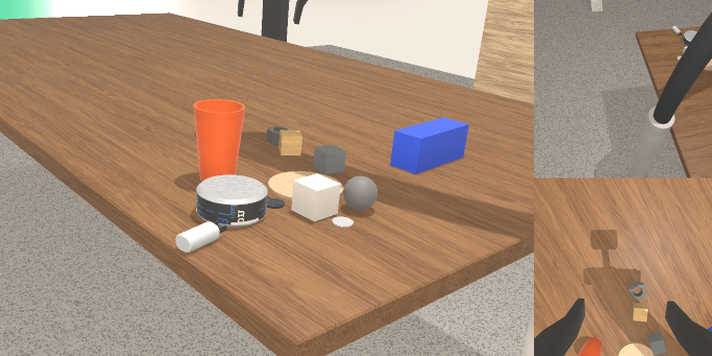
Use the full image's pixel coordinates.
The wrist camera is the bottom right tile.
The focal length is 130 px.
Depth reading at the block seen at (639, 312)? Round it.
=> 30 centimetres.
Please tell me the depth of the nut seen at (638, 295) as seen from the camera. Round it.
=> 31 centimetres.
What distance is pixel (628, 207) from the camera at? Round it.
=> 30 centimetres.
